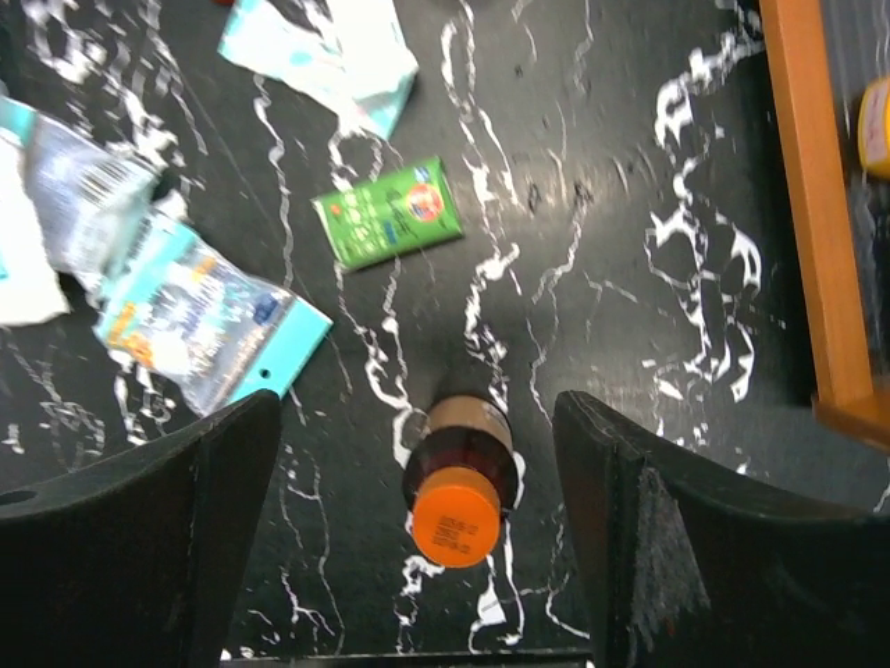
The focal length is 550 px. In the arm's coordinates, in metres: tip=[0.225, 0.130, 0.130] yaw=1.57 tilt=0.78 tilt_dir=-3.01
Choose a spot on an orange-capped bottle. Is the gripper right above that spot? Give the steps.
Orange-capped bottle: at (456, 490)
Where the gripper would land: (455, 348)
Gap right in the image: about 0.010 m
Gap up in the image: about -0.033 m
Image right, in the arm's axes = (cos(yaw), sin(yaw)) = (cos(1.57), sin(1.57)) = (0.001, 1.000)
Image up, in the arm's axes = (-sin(yaw), cos(yaw)) = (-1.000, 0.001)
Move = gap right * image right + gap up * image up = 0.010 * (0.001, 1.000) + (-0.033) * (-1.000, 0.001) = (0.033, 0.010) m
New position = tip + move = (0.225, 0.130) + (0.033, 0.010) = (0.258, 0.140) m
Distance to move = sqrt(0.033^2 + 0.010^2) = 0.034 m
Lined up (within 0.02 m)? 0.034 >= 0.02, so no
